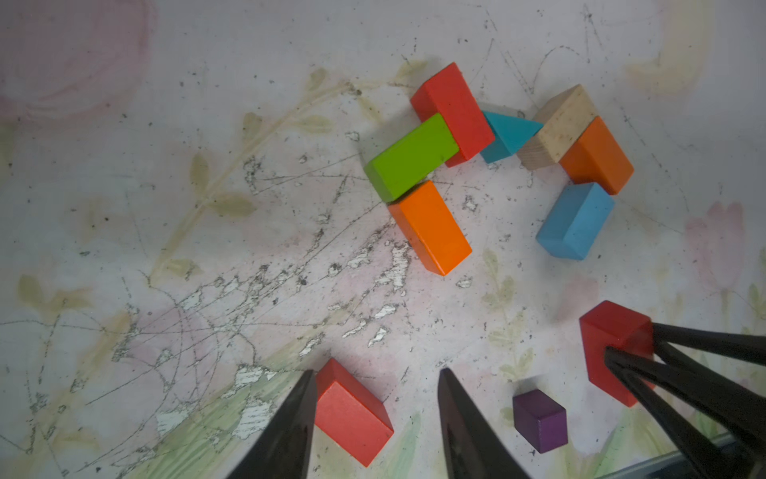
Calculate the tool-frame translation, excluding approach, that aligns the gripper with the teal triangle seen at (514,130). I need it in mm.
right: 103, up: 62

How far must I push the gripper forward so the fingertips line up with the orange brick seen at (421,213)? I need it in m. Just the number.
0.111

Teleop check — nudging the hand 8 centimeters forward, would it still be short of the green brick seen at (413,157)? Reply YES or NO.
YES.

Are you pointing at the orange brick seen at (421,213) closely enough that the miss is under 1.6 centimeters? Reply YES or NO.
NO.

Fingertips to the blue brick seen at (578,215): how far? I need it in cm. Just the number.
22.0

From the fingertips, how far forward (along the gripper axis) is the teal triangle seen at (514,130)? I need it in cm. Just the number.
15.2

